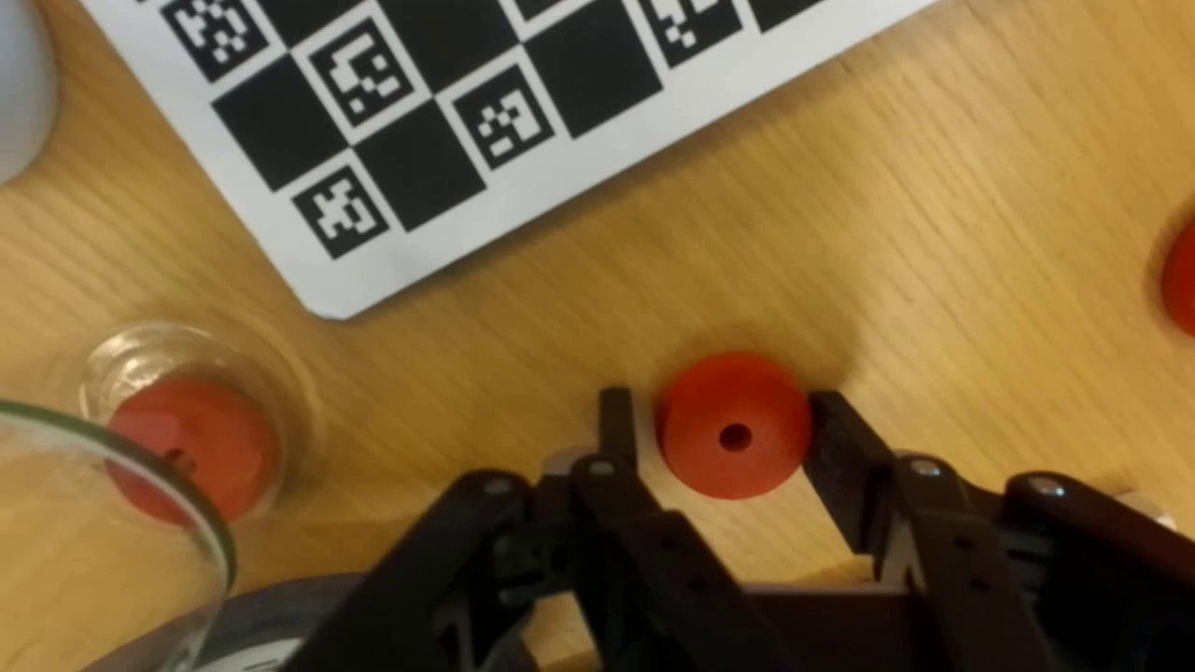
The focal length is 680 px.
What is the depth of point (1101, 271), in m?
0.158
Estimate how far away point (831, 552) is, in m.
0.184
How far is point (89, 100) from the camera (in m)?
0.142
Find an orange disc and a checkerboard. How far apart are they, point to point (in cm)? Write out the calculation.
Orange disc: pixel (732, 412), depth ~ 15.2 cm
Checkerboard: pixel (396, 124), depth ~ 13.6 cm
Offset in the image plane ~ 9.1 cm
Depth offset = 15.2 - 13.6 = 1.6 cm
Total distance = sqrt(offset in the image plane**2 + depth offset**2) = sqrt(9.1**2 + 1.6**2) = 9.2 cm
